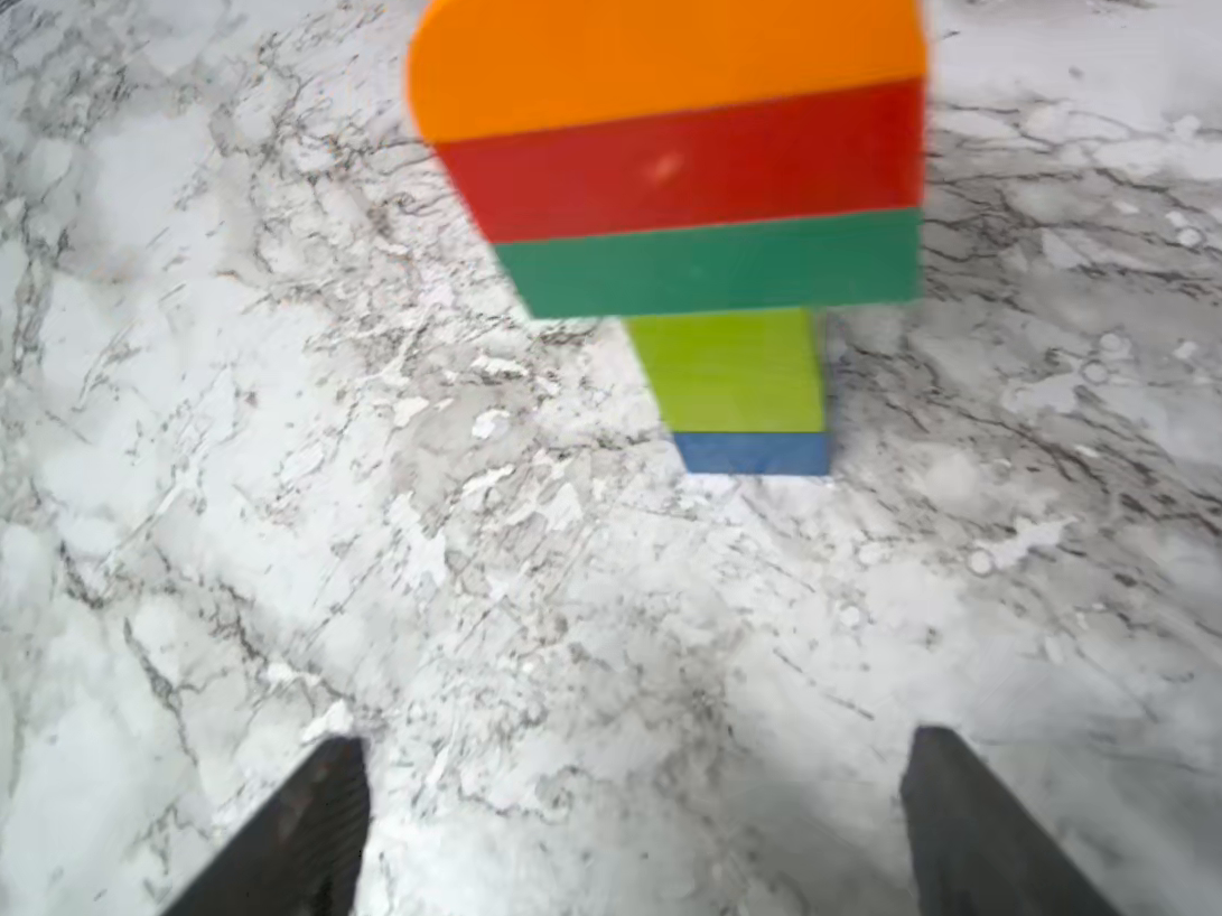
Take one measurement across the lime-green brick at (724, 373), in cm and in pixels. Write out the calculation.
Real size: about 3.1 cm
Endpoints: (647, 378), (819, 369)
Apparent size = sqrt((819 - 647)^2 + (378 - 369)^2) = 172 px
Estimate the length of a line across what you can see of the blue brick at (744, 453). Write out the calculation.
Real size: about 3.2 cm
Endpoints: (680, 453), (829, 453)
Apparent size = 829 - 680 = 149 px
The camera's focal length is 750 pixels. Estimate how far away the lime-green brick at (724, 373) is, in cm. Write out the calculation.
Distance from the camera = focal length * real size / apparent size = 750 * 3.1 / 172 = 13.5 cm
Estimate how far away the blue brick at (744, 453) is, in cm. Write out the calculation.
Distance from the camera = focal length * real size / apparent size = 750 * 3.2 / 149 = 16.1 cm
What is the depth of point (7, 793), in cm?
18.1
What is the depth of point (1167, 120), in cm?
19.0
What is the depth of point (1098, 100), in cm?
20.0
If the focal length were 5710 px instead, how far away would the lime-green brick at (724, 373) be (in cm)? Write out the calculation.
Distance from the camera = focal length * real size / apparent size = 5710 * 3.1 / 172 = 102.9 cm
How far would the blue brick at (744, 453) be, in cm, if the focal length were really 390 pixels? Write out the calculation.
Distance from the camera = focal length * real size / apparent size = 390 * 3.2 / 149 = 8.4 cm
